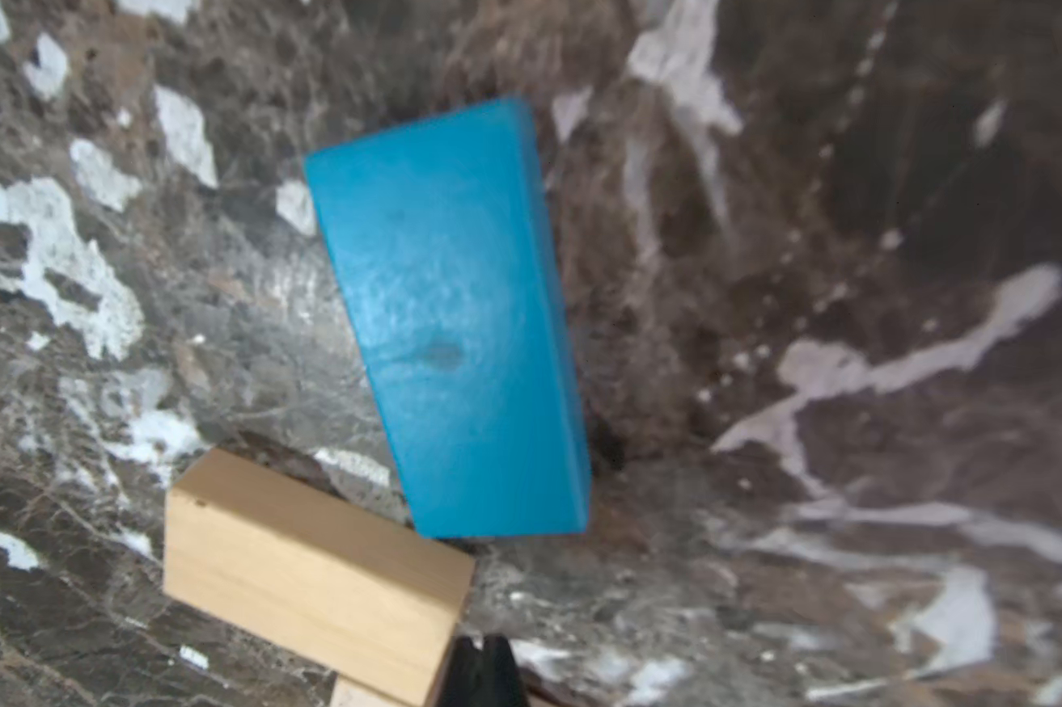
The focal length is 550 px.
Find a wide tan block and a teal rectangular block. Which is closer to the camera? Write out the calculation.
Wide tan block: at (280, 557), depth ≈ 10.4 cm
Teal rectangular block: at (430, 208), depth ≈ 7.2 cm
Compare the depths: 7.2 < 10.4
Closer: teal rectangular block
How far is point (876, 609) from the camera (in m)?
0.098
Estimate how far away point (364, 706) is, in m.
0.118
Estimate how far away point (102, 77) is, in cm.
9.0
